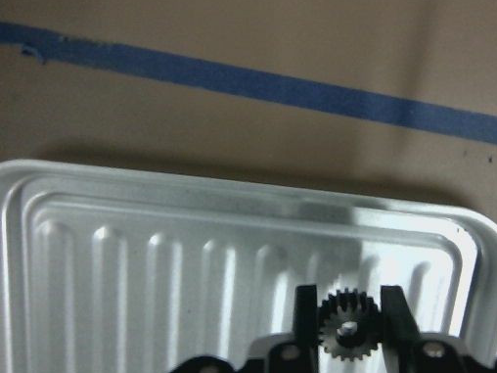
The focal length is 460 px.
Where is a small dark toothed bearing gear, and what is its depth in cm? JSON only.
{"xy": [348, 314], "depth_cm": 14.4}
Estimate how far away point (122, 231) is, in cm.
17.0
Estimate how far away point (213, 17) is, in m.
0.157
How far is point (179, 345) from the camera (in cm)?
18.0
